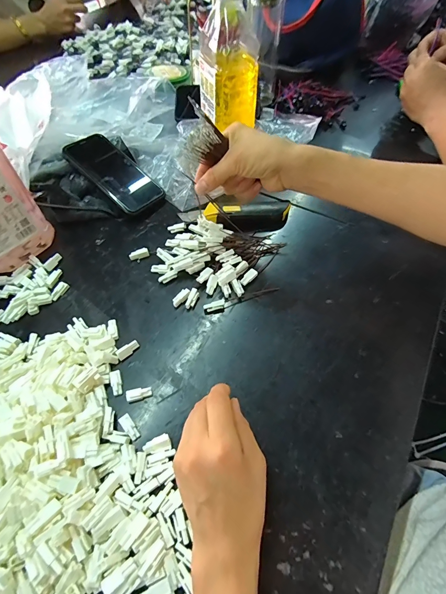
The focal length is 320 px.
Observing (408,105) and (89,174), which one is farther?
(408,105)

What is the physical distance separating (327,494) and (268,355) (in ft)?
0.450

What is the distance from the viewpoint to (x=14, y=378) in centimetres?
32.2

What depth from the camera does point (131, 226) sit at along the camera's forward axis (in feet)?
1.570

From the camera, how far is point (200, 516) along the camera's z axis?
236 mm

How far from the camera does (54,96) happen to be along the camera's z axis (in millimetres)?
631

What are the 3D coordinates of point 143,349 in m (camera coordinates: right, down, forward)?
(-0.089, 0.059, 0.361)

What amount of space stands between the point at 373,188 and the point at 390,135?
383 mm

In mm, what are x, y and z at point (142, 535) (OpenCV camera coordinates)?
(-63, 188, 253)

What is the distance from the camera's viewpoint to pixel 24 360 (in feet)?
1.135

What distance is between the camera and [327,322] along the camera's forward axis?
14.85 inches

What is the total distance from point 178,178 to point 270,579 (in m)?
0.492

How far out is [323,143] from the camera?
0.628 meters

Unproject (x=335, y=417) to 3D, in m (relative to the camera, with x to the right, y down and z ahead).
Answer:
(0.111, 0.119, 0.320)

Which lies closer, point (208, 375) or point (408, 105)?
point (208, 375)

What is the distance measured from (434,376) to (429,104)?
0.885 m

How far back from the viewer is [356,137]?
620 millimetres

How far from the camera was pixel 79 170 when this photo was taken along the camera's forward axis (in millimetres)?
471

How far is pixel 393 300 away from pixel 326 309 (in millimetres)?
82

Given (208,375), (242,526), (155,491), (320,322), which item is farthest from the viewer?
(320,322)

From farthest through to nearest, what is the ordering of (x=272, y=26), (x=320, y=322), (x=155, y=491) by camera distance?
(x=272, y=26)
(x=320, y=322)
(x=155, y=491)

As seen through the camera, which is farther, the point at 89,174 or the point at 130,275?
the point at 89,174

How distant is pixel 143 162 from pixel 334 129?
0.379 meters
